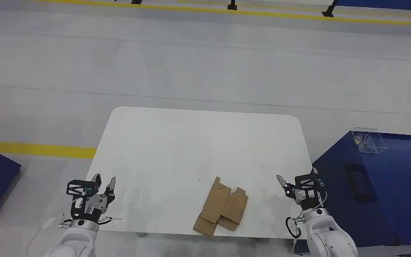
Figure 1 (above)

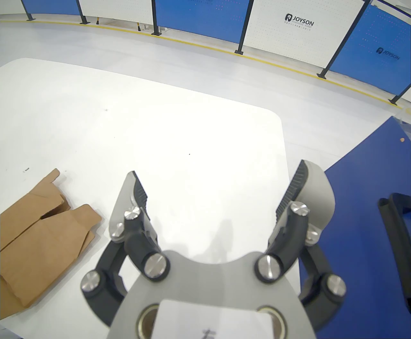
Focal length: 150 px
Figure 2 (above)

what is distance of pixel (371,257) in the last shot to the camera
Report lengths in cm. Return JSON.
{"estimate_cm": 20}
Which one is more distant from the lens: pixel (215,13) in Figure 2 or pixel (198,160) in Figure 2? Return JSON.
{"estimate": "pixel (215,13) in Figure 2"}
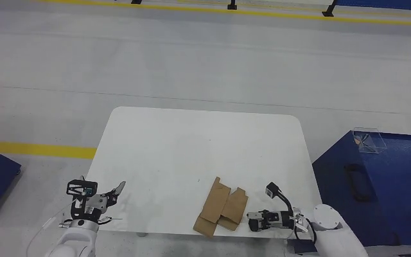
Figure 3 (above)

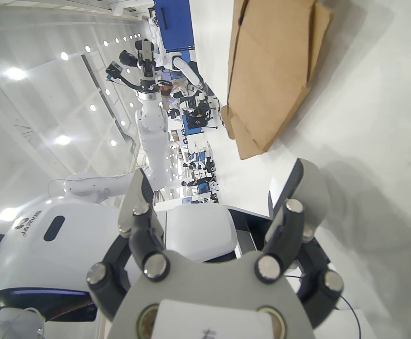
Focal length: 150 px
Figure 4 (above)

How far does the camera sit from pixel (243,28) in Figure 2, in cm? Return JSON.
{"estimate_cm": 234}
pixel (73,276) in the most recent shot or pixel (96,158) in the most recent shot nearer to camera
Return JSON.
{"estimate": "pixel (73,276) in the most recent shot"}
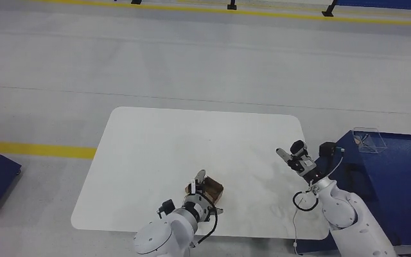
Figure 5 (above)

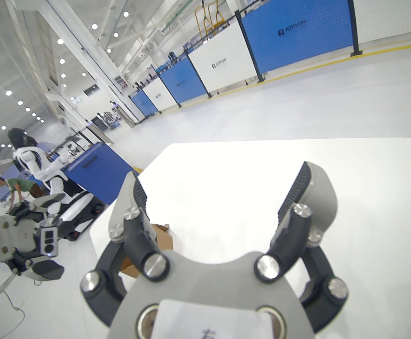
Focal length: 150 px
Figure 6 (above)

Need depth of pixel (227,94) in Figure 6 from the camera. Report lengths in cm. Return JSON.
{"estimate_cm": 358}
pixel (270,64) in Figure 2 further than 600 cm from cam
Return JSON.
{"estimate": false}
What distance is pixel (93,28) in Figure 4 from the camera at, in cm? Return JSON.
{"estimate_cm": 444}
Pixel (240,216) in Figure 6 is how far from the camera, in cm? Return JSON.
{"estimate_cm": 37}
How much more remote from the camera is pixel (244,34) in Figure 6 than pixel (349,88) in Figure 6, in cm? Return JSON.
{"estimate_cm": 105}
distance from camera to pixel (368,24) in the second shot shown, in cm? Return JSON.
{"estimate_cm": 185}
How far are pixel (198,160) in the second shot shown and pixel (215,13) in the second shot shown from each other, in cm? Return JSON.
{"estimate_cm": 301}
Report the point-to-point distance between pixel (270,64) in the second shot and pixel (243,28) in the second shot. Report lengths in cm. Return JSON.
{"estimate_cm": 72}
